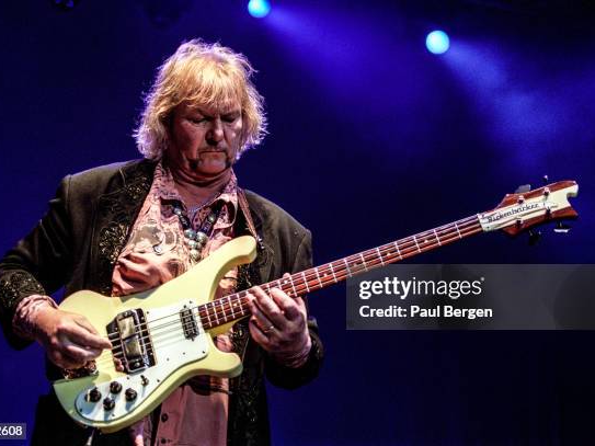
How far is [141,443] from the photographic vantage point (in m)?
2.16

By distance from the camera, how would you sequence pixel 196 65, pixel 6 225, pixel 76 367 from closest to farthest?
pixel 76 367
pixel 196 65
pixel 6 225

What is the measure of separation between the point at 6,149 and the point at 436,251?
2190 millimetres

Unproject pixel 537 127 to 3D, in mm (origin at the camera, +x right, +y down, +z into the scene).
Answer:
(1236, -491, 4174)

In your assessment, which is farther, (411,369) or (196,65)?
(411,369)

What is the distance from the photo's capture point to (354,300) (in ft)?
13.1

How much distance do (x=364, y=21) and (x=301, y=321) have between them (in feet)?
8.07

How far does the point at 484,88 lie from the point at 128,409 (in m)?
2.81

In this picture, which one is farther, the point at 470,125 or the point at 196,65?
the point at 470,125

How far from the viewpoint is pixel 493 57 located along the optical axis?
4234 millimetres

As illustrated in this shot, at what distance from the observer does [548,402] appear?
13.3 feet

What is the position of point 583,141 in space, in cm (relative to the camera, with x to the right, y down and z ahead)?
(146, -41, 414)

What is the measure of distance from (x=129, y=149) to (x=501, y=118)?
75.3 inches

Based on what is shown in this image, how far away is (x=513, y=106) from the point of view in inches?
166

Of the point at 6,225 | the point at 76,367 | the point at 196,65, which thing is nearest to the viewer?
the point at 76,367

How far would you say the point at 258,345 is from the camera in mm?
2401

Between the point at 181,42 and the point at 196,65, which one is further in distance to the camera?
the point at 181,42

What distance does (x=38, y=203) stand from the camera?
155 inches

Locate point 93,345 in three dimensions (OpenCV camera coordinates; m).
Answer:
(-0.52, 0.31, 2.06)

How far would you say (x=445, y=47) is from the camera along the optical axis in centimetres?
420

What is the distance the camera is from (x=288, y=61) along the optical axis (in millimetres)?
4164

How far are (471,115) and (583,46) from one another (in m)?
0.69

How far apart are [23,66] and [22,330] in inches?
85.0
